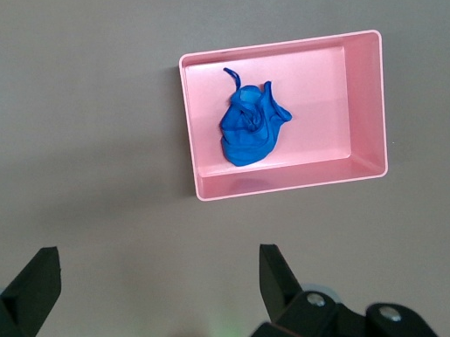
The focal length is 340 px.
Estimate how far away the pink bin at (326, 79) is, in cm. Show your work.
Real size ≈ 33.1 cm
Edges: (188, 128), (383, 103)
Size in the image = √((383 − 188)² + (128 − 103)²) = 197 px
Distance from the camera = focal length × real size ÷ size in the image = 340 × 33.1 ÷ 197 = 57.1 cm
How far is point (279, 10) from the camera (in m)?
0.607
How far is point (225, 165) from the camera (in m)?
0.651
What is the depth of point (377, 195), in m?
0.660
